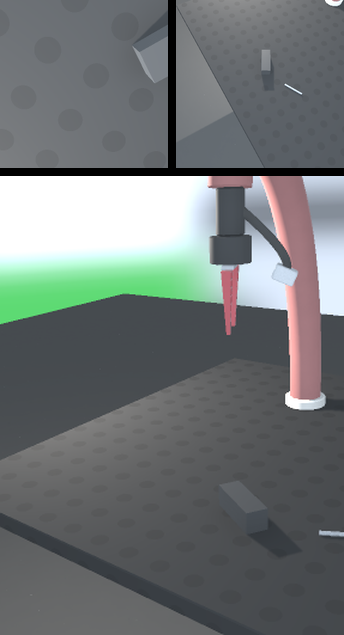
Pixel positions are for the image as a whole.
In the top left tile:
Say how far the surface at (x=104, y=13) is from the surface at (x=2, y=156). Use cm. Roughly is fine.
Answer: About 20 cm.
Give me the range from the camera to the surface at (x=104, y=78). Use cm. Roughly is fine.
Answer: About 36 cm.
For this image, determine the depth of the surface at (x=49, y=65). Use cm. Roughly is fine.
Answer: About 35 cm.
